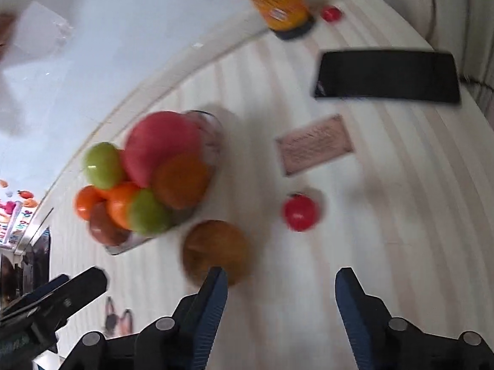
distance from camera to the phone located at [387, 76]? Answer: 22.8 centimetres, roughly.
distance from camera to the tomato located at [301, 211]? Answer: 21.7 centimetres, roughly.
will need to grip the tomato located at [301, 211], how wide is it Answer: 3.2 centimetres or so.
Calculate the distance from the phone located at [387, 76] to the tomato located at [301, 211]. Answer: That's roughly 16.3 centimetres.
